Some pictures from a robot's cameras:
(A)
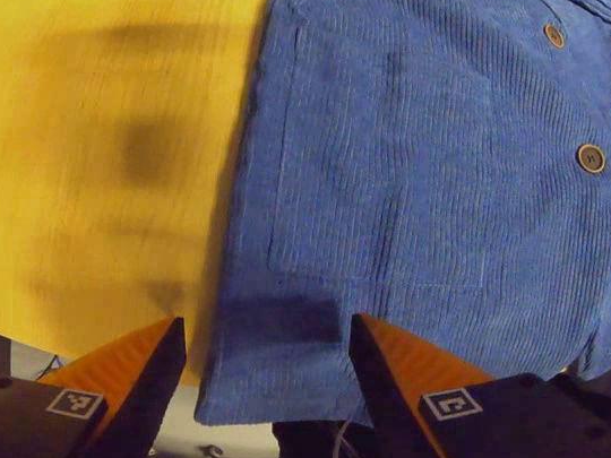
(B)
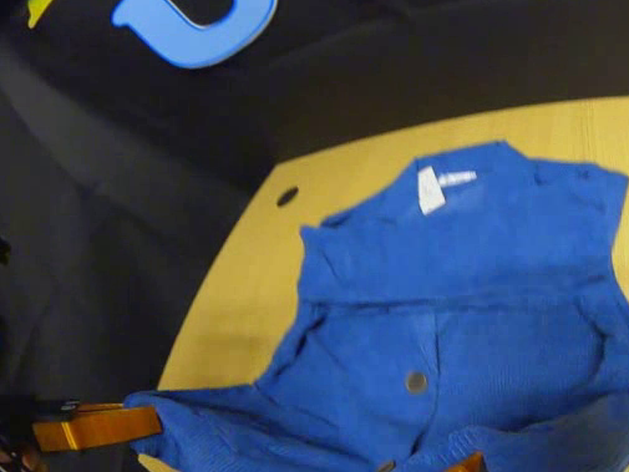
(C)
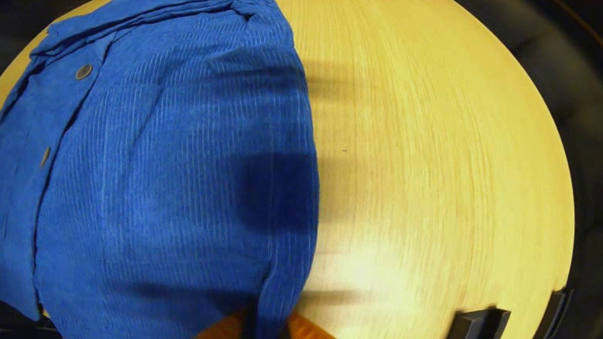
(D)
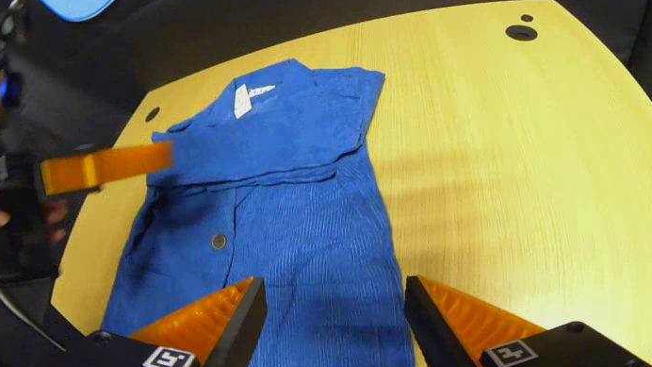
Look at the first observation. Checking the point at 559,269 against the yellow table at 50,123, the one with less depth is the yellow table at 50,123.
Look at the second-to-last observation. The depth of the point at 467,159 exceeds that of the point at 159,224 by 1.8 inches.
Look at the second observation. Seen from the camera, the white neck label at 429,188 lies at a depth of 22.0 inches.
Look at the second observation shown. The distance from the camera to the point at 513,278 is 13.8 inches.
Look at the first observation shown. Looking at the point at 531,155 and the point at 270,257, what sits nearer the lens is the point at 270,257.
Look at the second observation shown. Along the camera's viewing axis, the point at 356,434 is 13.8 inches out.
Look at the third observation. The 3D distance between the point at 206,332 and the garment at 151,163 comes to 4.5 inches.
